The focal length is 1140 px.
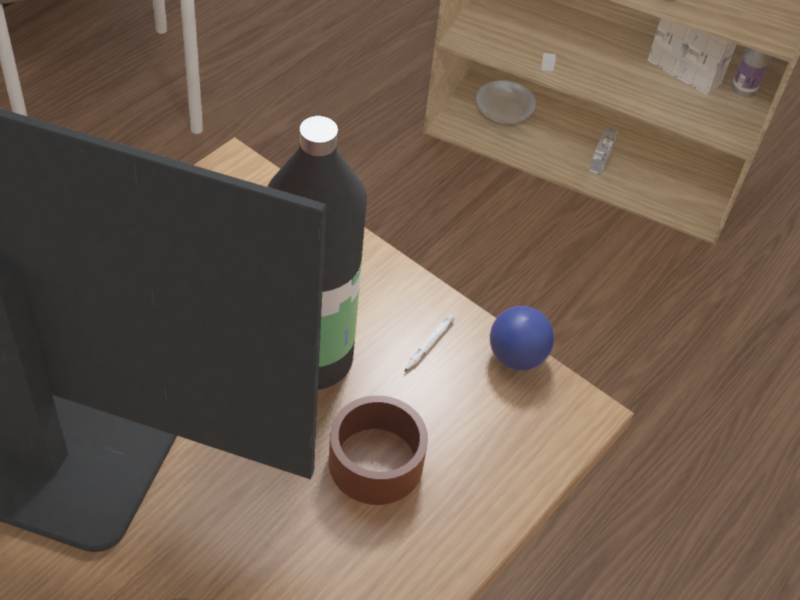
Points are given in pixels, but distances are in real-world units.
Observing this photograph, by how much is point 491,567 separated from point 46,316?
0.450 m

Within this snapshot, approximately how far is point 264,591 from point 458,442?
24.0cm

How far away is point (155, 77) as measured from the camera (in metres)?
2.777

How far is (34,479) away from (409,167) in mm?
1716

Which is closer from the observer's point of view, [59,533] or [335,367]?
[59,533]

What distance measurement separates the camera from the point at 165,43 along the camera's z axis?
2.860 m

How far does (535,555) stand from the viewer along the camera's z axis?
2.056 meters

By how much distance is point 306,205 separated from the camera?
70.6cm

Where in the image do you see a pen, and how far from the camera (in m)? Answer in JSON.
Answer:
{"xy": [430, 341], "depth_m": 1.181}

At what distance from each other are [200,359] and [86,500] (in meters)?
0.248

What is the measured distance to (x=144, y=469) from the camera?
1.058 m

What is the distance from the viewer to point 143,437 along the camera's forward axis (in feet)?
3.541

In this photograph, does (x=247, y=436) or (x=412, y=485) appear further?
(x=412, y=485)

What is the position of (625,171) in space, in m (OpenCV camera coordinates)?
(0.532, -0.303, 2.695)

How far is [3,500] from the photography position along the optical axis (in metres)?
1.027

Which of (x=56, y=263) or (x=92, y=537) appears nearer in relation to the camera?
(x=56, y=263)

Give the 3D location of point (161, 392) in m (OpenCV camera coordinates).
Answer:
(-0.194, 0.075, 0.928)

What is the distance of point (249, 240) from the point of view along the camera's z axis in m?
0.747
